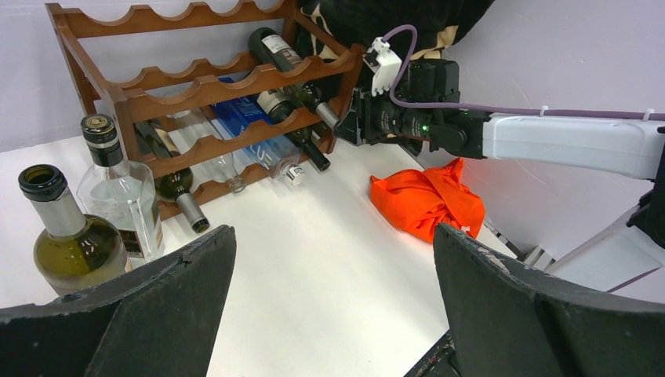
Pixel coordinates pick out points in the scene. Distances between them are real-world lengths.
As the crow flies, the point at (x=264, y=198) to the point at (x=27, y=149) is four hundred thirty millimetres.
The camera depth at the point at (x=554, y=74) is six hundred forty-eight millimetres.
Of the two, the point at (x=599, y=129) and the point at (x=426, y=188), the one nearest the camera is the point at (x=599, y=129).
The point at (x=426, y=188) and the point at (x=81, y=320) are six hundred ninety-six millimetres apart.
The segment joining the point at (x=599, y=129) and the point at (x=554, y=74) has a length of three hundred sixty-three millimetres.
